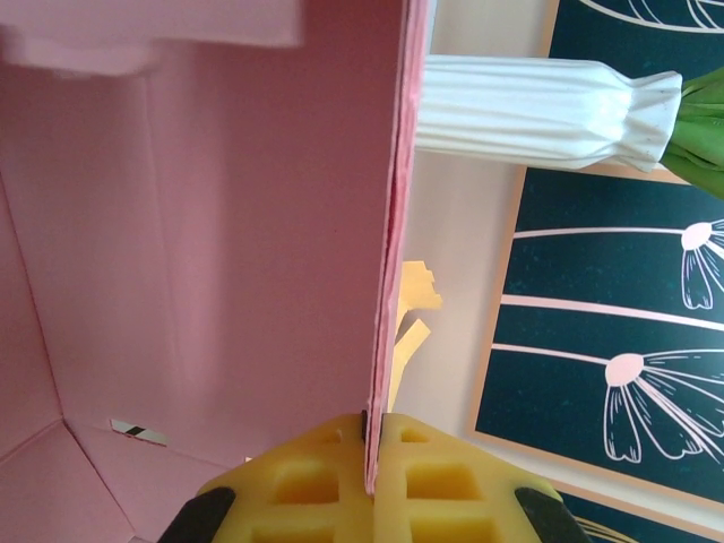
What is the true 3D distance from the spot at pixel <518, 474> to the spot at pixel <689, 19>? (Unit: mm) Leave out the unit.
509
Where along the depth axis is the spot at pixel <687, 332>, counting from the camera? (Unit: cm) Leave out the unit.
44.1
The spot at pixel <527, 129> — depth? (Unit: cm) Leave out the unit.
24.5
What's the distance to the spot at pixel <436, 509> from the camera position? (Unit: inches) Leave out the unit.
2.3
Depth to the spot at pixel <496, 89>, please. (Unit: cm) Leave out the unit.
24.5
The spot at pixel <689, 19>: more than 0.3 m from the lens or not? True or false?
true
